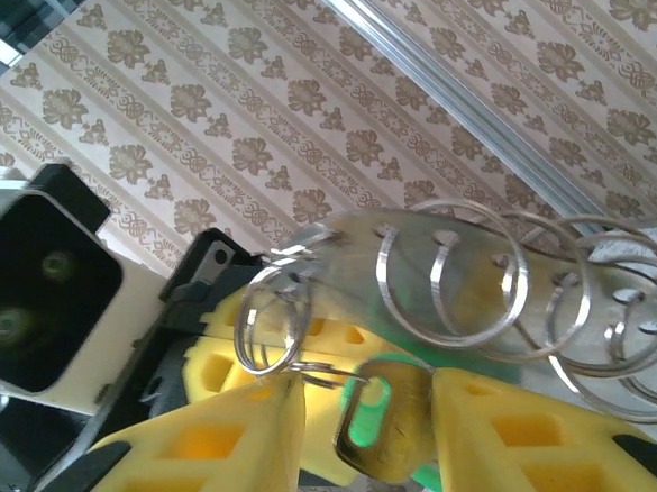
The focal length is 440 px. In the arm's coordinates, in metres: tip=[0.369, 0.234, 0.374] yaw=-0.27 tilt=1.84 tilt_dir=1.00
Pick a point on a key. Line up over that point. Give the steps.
Key: at (399, 436)
Where the gripper would land: (368, 389)
Offset right in the picture ≈ -0.004 m
Offset up in the picture ≈ 0.002 m
Picture right, in the arm's axes = (cos(yaw), sin(yaw)) = (cos(-0.27), sin(-0.27)) = (0.964, -0.267)
Picture up, in the arm's axes = (-sin(yaw), cos(yaw)) = (0.267, 0.964)
Move = offset right × picture right + offset up × picture up = -0.004 × (0.964, -0.267) + 0.002 × (0.267, 0.964) = (-0.003, 0.003) m
New position = tip + move = (0.369, 0.234) + (-0.003, 0.003) = (0.366, 0.237) m
Distance to move = √((-0.003)² + 0.003²) = 0.004 m
Lined up already (within 0.02 m)? 0.004 < 0.02, so yes
